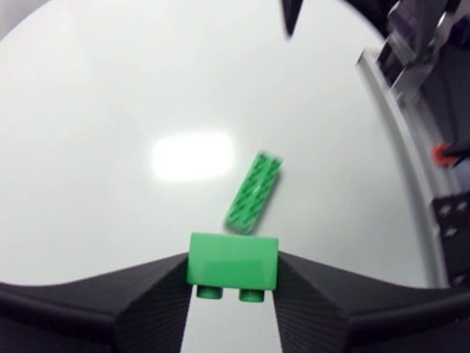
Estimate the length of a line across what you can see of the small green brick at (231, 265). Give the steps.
Actual size ≈ 1.8 cm
Edges: (230, 287), (234, 236)
Size in pixels = √((234 - 230)² + (287 - 236)²) = 51 px
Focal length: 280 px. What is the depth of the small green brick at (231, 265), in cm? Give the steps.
Distance = focal length · actual size / size in pixels = 280 · 1.8 / 51 = 9.9 cm
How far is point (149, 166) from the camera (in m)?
0.335
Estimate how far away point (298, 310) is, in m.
0.063
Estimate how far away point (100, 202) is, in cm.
31.3
